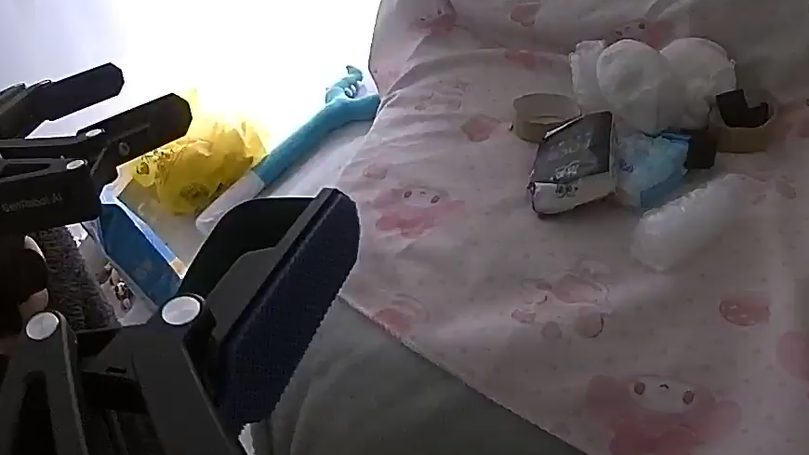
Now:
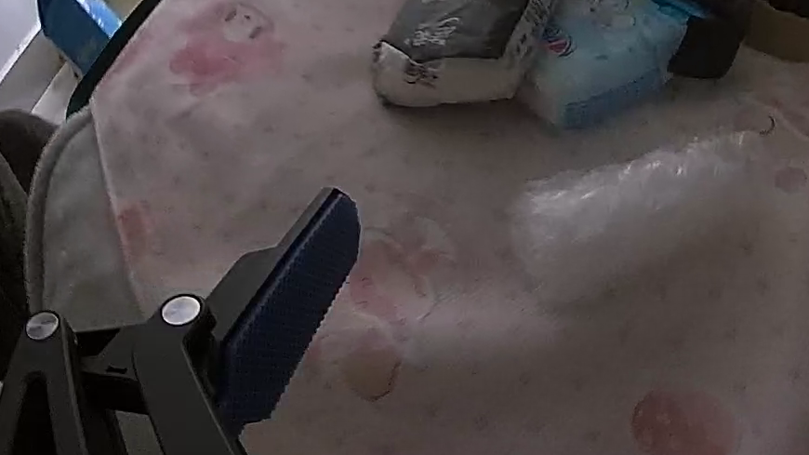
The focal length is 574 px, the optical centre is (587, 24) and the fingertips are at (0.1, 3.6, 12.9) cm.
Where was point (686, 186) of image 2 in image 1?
[710, 202]
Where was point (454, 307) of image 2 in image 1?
[617, 288]
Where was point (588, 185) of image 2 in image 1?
[668, 209]
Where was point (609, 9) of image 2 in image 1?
[644, 147]
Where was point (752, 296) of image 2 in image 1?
[755, 245]
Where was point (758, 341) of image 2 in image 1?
[764, 260]
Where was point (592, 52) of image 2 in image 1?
[644, 167]
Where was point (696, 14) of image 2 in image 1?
[691, 139]
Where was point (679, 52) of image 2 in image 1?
[687, 158]
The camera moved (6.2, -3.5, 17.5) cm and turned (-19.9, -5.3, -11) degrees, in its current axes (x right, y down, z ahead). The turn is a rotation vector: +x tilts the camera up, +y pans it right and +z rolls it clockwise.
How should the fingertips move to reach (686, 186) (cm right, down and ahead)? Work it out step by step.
Match in image 1: (710, 202)
Lens distortion: too large to triangulate
Depth: about 13.7 cm
Right of the camera: about 2.5 cm
Down from the camera: about 4.0 cm
Offset = (right, down, depth) - fingertips = (2.5, 4.0, 13.7) - (0.1, 3.6, 12.9) = (2.4, 0.4, 0.8) cm
Is that point where the fingertips would close? maybe
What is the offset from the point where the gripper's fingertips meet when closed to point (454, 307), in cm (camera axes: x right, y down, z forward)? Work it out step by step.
Match in image 1: (617, 288)
Lens distortion: significant, but it mostly cancels in the depth
Corrected for the turn = (617, 288) rotated by (19.9, 5.3, 11) degrees = (637, 80)
Shift in y = 80 - 307 = -227 px
Pixels from centre = 80 - 24 = 56 px
Depth = (focal length * move down - pixels from centre * move ahead) / shift = (574 * (-3.5) - 56 * 17.5) / (-227) = (-2009 - 980) / (-227) = -2989 / (-227) = 13.2 cm
Right of the camera: about -3.4 cm
Down from the camera: about 7.3 cm
Offset = (right, down, depth) - fingertips = (-3.4, 7.3, 13.2) - (0.1, 3.6, 12.9) = (-3.5, 3.7, 0.3) cm
Is that point where the fingertips would close? no
